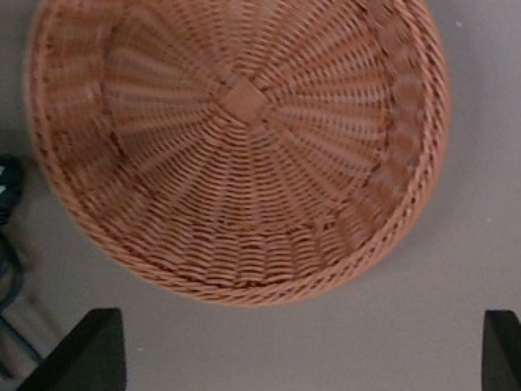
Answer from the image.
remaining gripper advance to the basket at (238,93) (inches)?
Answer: 12
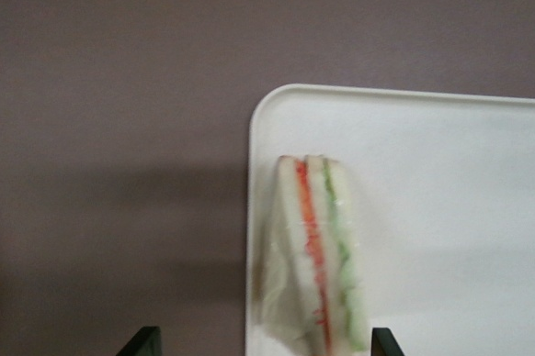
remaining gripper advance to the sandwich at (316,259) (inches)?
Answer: 3
